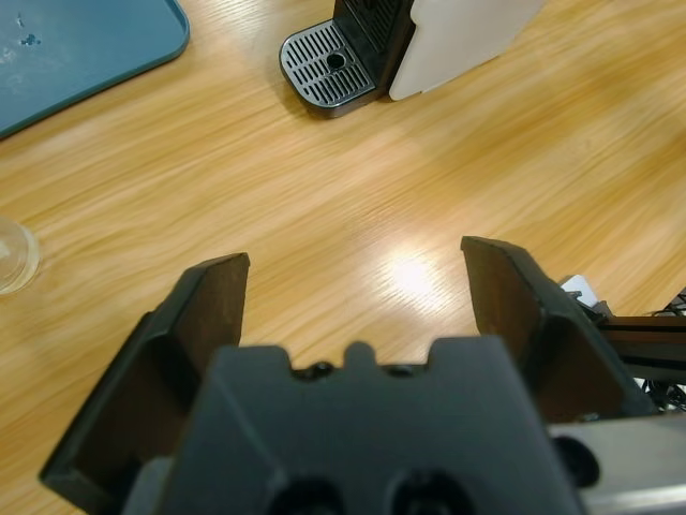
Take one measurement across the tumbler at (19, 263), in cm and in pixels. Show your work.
True size ≈ 5.6 cm
Edge pixels: (19, 224), (19, 289)
Apparent size = 289 - 224 = 65 px
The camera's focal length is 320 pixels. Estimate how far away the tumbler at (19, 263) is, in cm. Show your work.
Depth = focal length · true size / apparent size = 320 · 5.6 / 65 = 27.6 cm
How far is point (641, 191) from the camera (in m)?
0.412
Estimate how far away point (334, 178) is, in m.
0.331
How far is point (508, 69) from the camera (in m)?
0.392
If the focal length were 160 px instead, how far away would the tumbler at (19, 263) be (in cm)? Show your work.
Depth = focal length · true size / apparent size = 160 · 5.6 / 65 = 13.8 cm
